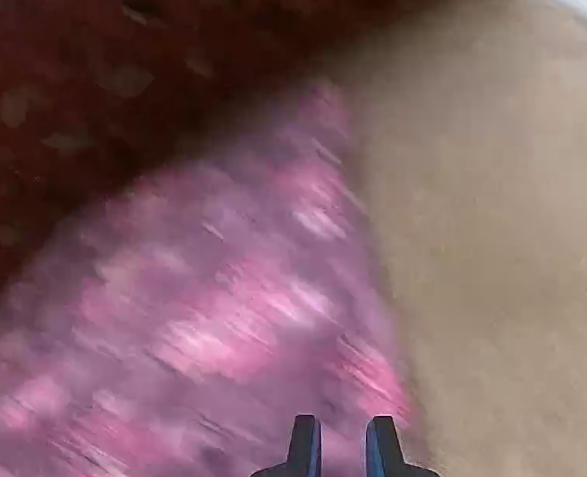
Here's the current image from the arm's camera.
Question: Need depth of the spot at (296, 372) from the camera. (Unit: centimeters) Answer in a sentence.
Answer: In this image, the depth of the spot at (296, 372) is roughly 17.7 cm.

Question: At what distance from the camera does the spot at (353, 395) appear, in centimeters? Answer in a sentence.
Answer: The spot at (353, 395) is at a depth of 16.0 cm.

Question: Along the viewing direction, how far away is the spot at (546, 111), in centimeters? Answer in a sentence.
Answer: The distance from the camera to the spot at (546, 111) is 20.1 cm.

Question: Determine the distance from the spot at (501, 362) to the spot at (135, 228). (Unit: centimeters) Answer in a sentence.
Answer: The distance from the spot at (501, 362) to the spot at (135, 228) is 23.7 cm.

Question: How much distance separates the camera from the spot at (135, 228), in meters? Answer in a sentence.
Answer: Seen from the camera, the spot at (135, 228) lies at a depth of 0.301 m.

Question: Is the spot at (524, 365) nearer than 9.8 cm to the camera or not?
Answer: No.

